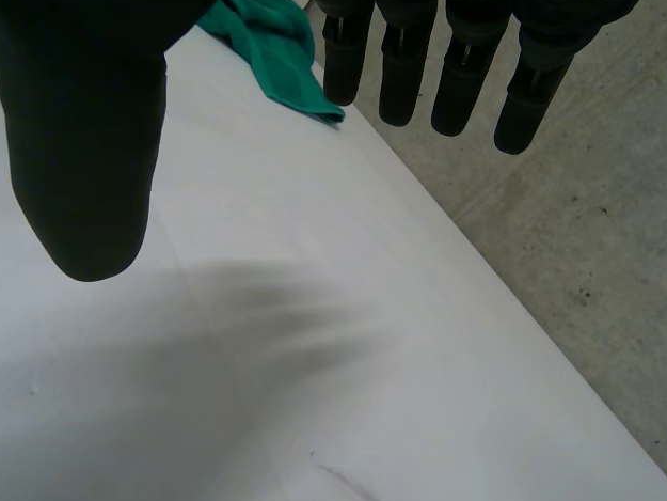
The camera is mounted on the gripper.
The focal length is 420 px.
- Would you say the green towel located at 273,43 lies more than 35 cm from where the camera is?
- yes
- Would you say the spot at pixel 112,393 lies more than 9 cm from where the camera is?
- yes
- Would you say the spot at pixel 331,154 lies more than 100 cm from where the camera is?
- no
- Would you say the spot at pixel 332,376 lies more than 10 cm from where the camera is?
- yes
